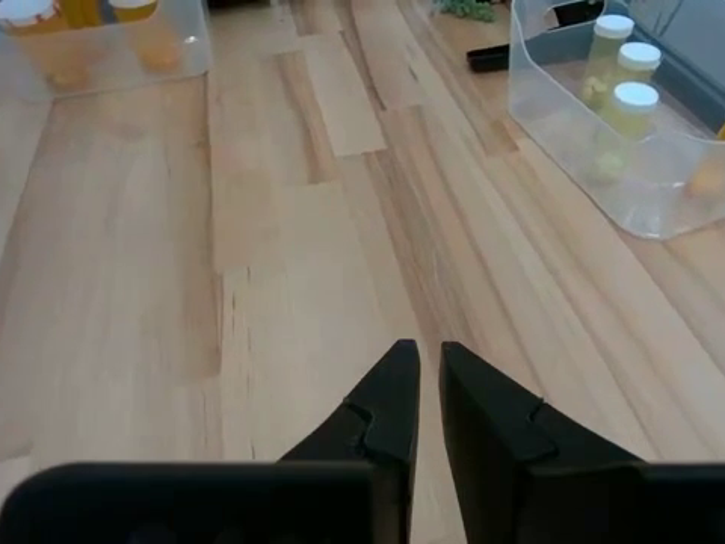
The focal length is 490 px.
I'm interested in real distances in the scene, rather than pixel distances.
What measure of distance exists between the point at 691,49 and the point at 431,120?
0.214 m

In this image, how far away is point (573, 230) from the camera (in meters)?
0.313

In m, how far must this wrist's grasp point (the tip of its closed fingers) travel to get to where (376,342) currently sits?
0.164

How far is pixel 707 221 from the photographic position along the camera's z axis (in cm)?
30.2

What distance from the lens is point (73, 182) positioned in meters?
0.379

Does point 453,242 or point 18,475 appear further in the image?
point 453,242

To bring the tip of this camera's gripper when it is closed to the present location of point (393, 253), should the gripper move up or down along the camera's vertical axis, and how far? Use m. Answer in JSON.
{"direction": "up", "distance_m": 0.031}

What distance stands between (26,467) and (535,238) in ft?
0.999

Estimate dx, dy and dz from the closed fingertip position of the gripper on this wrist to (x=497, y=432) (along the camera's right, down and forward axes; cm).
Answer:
(0.3, 0.4, -3.9)

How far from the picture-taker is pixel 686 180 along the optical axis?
0.270 meters

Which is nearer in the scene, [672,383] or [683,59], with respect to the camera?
[672,383]

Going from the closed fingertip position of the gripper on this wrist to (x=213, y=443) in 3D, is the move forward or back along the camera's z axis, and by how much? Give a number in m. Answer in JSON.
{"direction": "forward", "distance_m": 0.133}

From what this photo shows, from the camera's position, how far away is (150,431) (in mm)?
248

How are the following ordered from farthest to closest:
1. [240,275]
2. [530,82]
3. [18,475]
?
[530,82] → [240,275] → [18,475]

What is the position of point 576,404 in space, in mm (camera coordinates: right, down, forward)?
(108, 67, 239)

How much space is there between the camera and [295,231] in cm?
33.0

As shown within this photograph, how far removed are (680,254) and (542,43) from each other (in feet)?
0.739

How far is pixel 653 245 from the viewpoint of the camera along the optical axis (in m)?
0.300

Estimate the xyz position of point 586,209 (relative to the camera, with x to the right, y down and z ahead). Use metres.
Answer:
(0.153, -0.043, 0.325)

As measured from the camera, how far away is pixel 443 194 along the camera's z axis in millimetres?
343

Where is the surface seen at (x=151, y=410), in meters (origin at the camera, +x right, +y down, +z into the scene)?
(-0.107, 0.071, 0.255)

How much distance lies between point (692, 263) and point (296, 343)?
24.3 cm

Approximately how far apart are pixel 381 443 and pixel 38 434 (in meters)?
0.259

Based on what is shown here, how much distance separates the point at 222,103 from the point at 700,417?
416 mm

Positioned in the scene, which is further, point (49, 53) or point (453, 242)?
point (49, 53)

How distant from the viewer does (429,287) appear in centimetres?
29.3

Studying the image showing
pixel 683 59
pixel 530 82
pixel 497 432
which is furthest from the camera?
pixel 683 59
